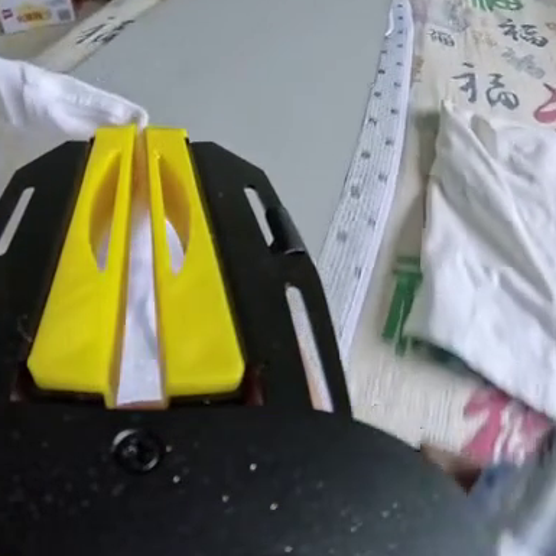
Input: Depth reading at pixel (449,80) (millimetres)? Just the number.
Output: 550
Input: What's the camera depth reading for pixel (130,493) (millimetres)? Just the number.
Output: 49
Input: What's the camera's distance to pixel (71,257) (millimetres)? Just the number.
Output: 72
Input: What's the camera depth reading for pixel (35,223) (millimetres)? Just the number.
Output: 73
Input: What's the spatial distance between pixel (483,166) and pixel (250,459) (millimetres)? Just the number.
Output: 437
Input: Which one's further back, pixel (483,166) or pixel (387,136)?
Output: pixel (387,136)
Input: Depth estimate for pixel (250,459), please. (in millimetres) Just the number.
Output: 56
